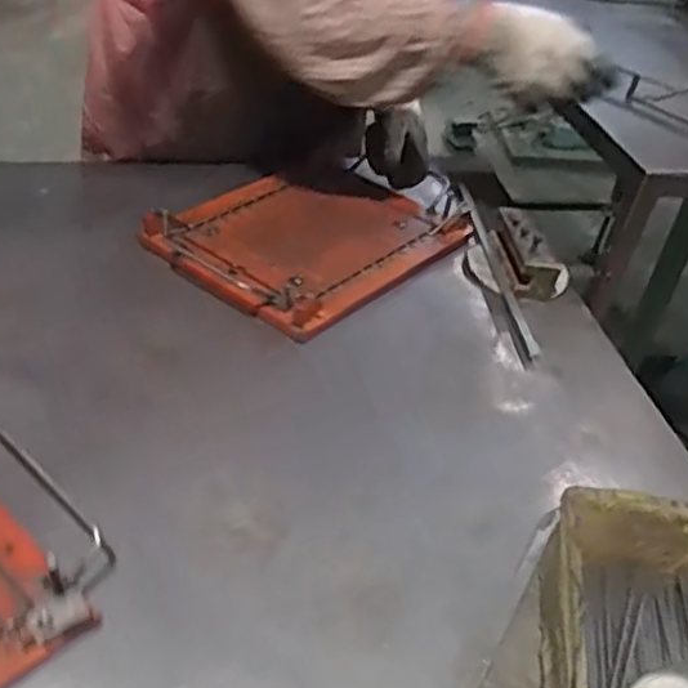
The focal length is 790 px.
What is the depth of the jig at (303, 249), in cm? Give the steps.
Edge pixels: (140, 239), (469, 224)
Real span ≈ 37.2 cm
Span in the image = √((469 - 140)² + (239 - 224)²) = 329 px
Depth = focal length · real span / span in the image = 790 · 37.2 / 329 = 89.3 cm
